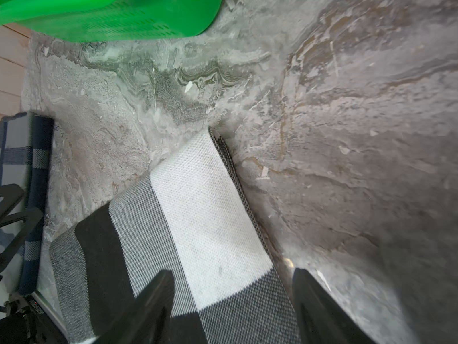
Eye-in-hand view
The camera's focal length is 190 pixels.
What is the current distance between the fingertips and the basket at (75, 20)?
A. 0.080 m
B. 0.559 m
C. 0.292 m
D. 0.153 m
C. 0.292 m
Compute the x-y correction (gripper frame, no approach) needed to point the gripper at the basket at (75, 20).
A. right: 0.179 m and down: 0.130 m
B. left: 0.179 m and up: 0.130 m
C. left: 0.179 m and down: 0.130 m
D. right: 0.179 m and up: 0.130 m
B. left: 0.179 m and up: 0.130 m
